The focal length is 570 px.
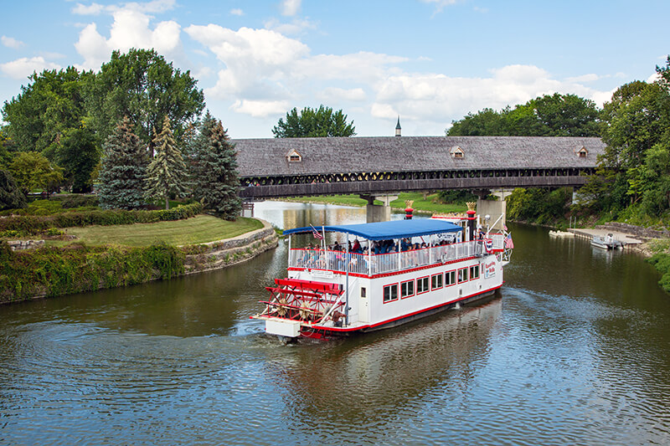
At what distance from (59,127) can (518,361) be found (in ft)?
222

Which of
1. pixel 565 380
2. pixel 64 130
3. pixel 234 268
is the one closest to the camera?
pixel 565 380

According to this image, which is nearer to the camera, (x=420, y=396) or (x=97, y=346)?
(x=420, y=396)

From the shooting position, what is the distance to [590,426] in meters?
17.4

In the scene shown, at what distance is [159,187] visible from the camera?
1940 inches

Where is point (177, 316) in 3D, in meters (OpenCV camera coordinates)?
(-7.86, 4.69, 28.33)

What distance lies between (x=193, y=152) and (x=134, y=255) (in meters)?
19.9

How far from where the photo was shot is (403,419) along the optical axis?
17.8 m

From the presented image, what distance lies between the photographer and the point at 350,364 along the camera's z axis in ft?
71.7

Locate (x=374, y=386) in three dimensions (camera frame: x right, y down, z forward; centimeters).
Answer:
(141, 579, 2006)

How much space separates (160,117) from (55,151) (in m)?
13.6

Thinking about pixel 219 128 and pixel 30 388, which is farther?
pixel 219 128

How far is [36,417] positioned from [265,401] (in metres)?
7.17

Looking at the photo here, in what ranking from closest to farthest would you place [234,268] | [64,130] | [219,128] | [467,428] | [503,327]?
[467,428], [503,327], [234,268], [219,128], [64,130]

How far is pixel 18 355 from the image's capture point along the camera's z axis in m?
22.4

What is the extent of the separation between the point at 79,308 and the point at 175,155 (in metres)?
23.5

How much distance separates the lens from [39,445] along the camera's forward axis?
16.2 m

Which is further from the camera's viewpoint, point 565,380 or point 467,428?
point 565,380

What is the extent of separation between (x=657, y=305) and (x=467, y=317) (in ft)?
36.8

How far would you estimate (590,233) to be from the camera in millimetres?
60406

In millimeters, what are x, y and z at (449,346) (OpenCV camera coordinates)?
(4907, 5320, 24297)

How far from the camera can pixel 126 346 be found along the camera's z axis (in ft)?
76.5

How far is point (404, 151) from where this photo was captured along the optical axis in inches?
2496
